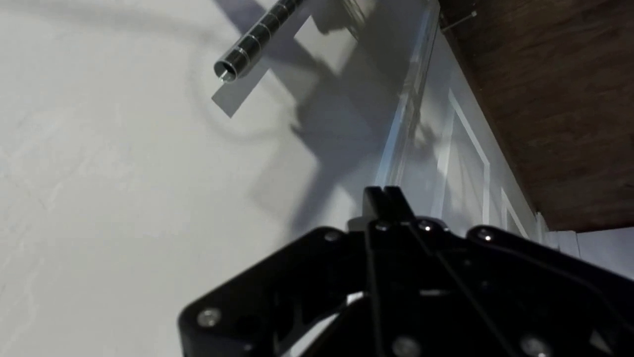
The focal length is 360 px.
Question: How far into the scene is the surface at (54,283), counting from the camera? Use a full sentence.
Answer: The surface at (54,283) lies at roughly 226 mm from the camera.

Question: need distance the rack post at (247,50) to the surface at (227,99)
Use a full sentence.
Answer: Measured point to point, the rack post at (247,50) and the surface at (227,99) are 55 mm apart.

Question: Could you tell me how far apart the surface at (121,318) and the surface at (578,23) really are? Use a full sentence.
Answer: Taking depth into account, the surface at (121,318) and the surface at (578,23) are 1317 mm apart.

